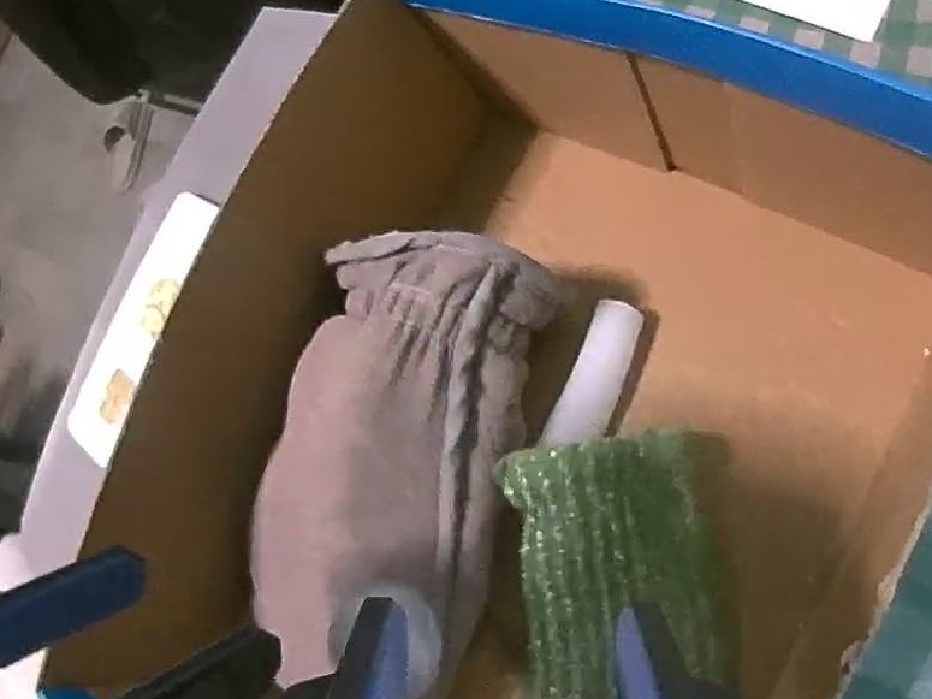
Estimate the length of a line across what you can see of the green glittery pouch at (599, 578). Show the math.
Actual size ≈ 6.9 cm
Endpoints: (522, 588), (714, 565)
Size in pixels = √((714 - 522)² + (588 - 565)²) = 193 px
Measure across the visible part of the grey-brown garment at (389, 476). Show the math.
Actual size ≈ 8.5 cm
Endpoints: (276, 447), (499, 505)
Size in pixels = √((499 - 276)² + (505 - 447)²) = 230 px
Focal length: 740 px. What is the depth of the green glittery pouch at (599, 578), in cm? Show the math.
Distance = focal length × actual size / size in pixels = 740 × 6.9 / 193 = 26.5 cm
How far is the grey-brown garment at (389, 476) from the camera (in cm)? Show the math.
Distance = focal length × actual size / size in pixels = 740 × 8.5 / 230 = 27.3 cm
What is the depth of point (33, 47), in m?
0.781
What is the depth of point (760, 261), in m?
0.270
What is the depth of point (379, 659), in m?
0.108
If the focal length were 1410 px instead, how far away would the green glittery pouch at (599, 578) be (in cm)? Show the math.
Distance = focal length × actual size / size in pixels = 1410 × 6.9 / 193 = 50.4 cm
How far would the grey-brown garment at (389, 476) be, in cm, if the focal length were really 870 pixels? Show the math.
Distance = focal length × actual size / size in pixels = 870 × 8.5 / 230 = 32.2 cm
